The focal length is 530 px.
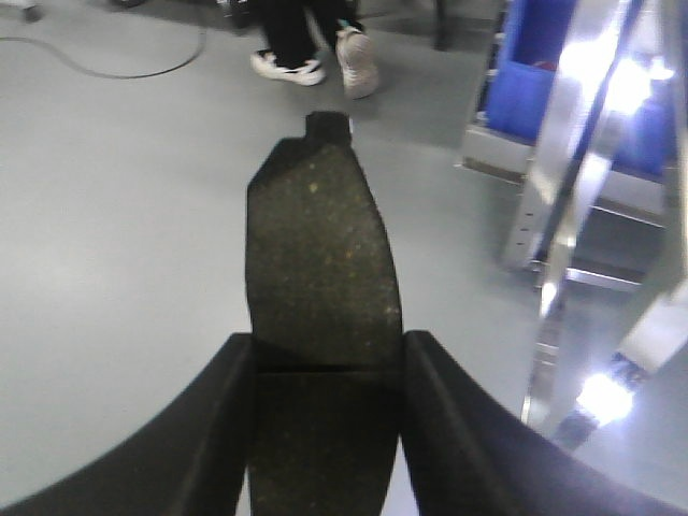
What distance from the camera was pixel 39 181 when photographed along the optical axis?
62.74 inches

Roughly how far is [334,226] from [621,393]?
2.074ft

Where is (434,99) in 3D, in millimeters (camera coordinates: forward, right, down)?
(1663, 325, -423)

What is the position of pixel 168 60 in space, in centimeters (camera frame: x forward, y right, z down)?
(189.9, -58.0, -62.0)

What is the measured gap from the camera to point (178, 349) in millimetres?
1218

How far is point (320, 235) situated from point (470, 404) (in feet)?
0.155

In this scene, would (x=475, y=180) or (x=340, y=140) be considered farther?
(x=475, y=180)

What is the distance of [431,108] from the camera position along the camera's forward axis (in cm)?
164.0

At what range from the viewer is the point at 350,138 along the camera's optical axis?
0.200 meters

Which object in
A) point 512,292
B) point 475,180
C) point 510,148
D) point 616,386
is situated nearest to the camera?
point 616,386

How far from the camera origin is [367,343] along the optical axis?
0.375 ft

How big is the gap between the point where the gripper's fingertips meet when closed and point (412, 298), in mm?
1154

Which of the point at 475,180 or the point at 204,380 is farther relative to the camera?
the point at 475,180

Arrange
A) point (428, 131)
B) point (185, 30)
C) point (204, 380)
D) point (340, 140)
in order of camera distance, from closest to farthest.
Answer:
point (204, 380)
point (340, 140)
point (428, 131)
point (185, 30)

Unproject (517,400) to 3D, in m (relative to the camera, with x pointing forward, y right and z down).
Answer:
(1.143, 0.400, 0.356)

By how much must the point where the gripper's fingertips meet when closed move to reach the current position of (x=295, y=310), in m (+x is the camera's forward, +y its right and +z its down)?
(-0.005, -0.008, -0.014)

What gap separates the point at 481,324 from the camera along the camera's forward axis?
1207mm

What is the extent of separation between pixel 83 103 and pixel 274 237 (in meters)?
1.922

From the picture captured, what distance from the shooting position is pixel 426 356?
0.348 feet

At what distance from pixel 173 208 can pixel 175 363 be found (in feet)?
1.535

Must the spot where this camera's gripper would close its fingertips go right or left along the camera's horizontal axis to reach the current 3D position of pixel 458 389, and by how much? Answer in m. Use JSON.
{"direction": "right", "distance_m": 0.022}

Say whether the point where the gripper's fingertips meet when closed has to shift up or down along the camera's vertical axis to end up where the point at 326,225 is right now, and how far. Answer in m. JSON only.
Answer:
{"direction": "up", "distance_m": 0.032}

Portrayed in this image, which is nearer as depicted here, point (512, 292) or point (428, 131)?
point (512, 292)

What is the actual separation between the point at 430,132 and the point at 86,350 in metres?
1.089

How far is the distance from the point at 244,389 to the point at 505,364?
1.163 metres

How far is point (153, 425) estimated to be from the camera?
78mm

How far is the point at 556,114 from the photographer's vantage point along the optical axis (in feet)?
2.870
